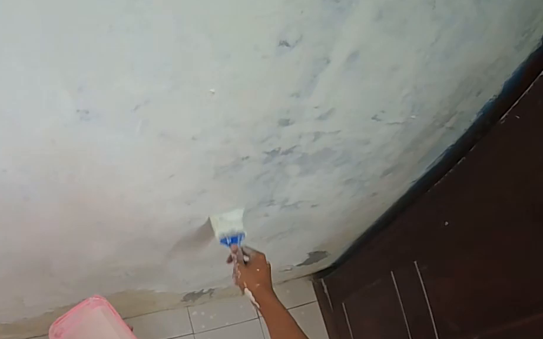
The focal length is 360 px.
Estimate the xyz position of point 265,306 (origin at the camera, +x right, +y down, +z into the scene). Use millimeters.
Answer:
(-5, 227, 575)

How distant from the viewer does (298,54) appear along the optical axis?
1.366 ft

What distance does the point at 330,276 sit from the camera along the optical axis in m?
1.503

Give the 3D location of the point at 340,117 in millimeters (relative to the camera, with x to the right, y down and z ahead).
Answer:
(110, -84, 565)

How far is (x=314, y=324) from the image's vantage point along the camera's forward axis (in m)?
1.549

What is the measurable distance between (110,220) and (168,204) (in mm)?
109

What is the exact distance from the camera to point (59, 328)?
1.421 feet

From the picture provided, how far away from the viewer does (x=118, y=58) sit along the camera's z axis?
32.2cm

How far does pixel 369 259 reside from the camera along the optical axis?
121.9 centimetres

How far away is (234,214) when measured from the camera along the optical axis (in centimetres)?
73.5

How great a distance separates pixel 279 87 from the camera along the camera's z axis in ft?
1.505

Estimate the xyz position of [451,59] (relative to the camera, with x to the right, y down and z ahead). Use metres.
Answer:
(0.300, -0.191, 0.525)

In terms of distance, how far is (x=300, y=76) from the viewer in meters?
0.454
